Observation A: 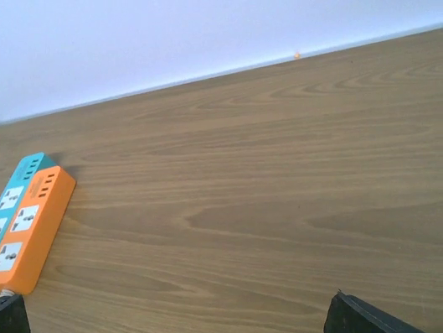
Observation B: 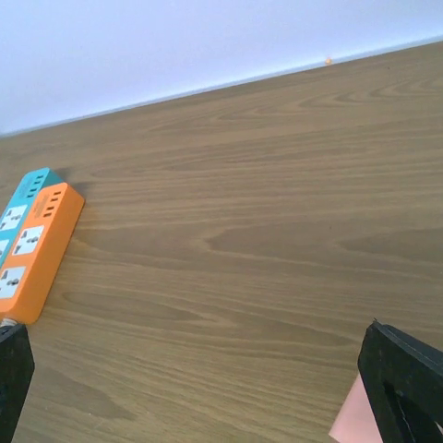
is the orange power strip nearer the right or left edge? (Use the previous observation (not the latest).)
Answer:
left
